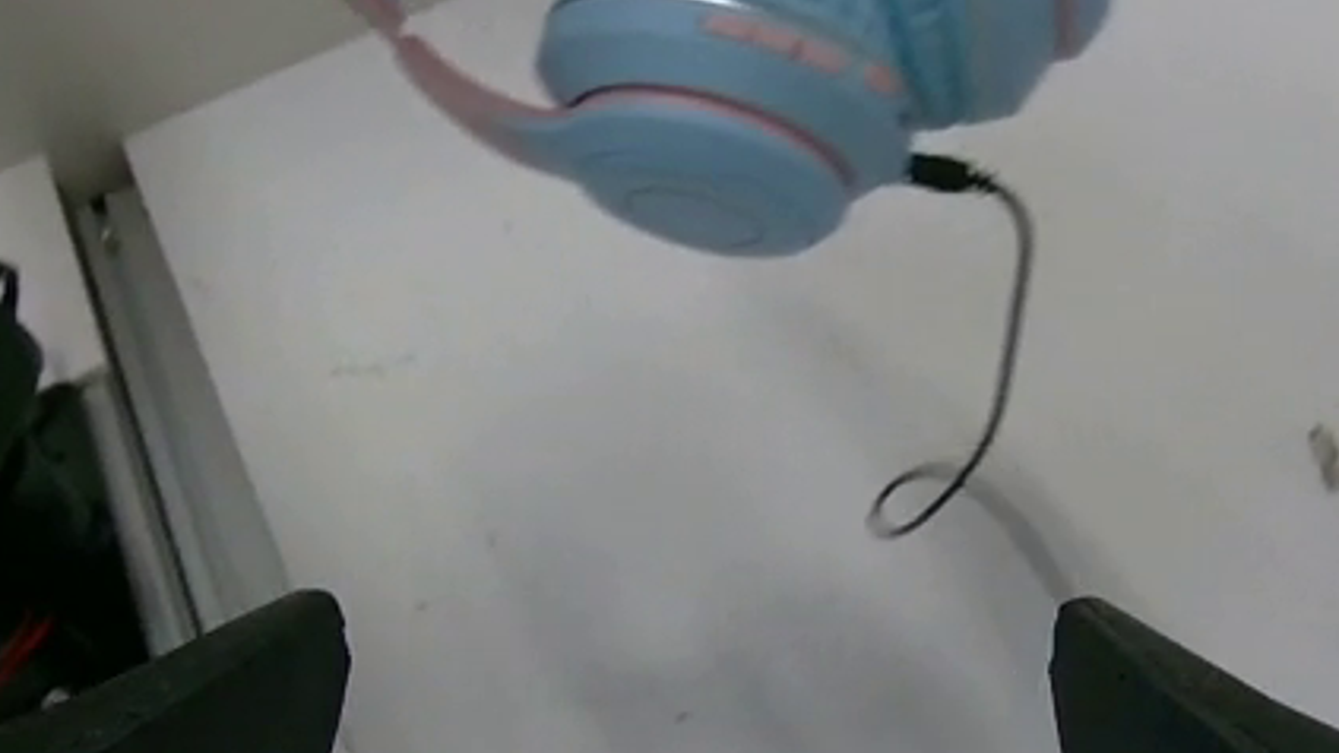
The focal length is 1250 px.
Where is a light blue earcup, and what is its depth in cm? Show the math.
Pixel: (723, 68)
Endpoints: (538, 60), (907, 117)
Size in pixels = sqrt((907 - 538)^2 + (117 - 60)^2) = 373 px
Real size ≈ 8.4 cm
Distance = focal length * real size / size in pixels = 1250 * 8.4 / 373 = 28.2 cm
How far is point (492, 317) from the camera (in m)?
0.592
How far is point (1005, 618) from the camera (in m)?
0.464
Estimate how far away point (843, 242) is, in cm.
59.2
